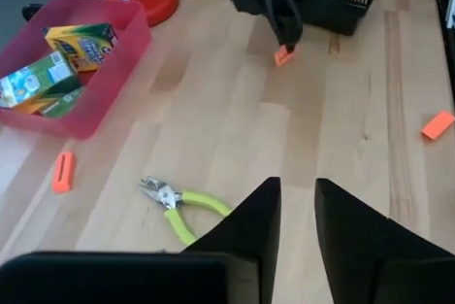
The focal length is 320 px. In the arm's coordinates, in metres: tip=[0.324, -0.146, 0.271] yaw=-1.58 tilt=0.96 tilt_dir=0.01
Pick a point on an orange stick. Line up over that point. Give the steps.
Orange stick: at (66, 158)
Where the gripper would land: (284, 301)
Gap right in the picture ≈ -0.306 m
Gap up in the picture ≈ 0.181 m
Picture right, in the arm's axes = (cos(yaw), sin(yaw)) = (cos(-1.58), sin(-1.58)) = (-0.009, -1.000)
Picture up, in the arm's axes = (-sin(yaw), cos(yaw)) = (1.000, -0.009)
Move = gap right · picture right + gap up · picture up = -0.306 · (-0.009, -1.000) + 0.181 · (1.000, -0.009) = (0.184, 0.304) m
New position = tip + move = (0.324, -0.146) + (0.184, 0.304) = (0.508, 0.158) m
Distance to move = √(0.184² + 0.304²) = 0.355 m
Lined up before the move (within 0.02 m)? 0.355 ≥ 0.02, so no
